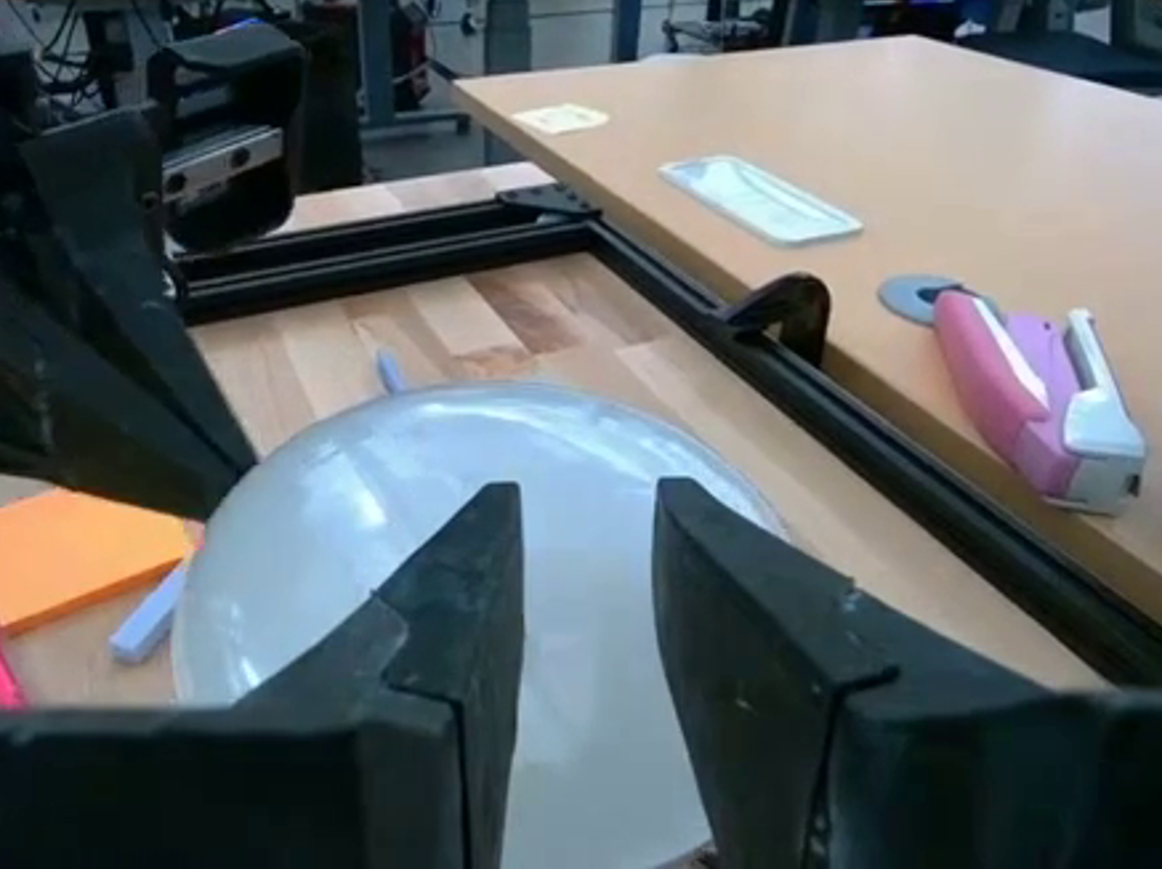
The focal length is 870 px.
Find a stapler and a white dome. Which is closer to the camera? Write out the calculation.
Stapler: pixel (1030, 368), depth: about 44.2 cm
White dome: pixel (339, 506), depth: about 13.5 cm
Comparison: 13.5 < 44.2
Answer: white dome
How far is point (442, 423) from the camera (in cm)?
15.1
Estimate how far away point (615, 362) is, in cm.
49.1
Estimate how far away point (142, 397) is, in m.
0.147
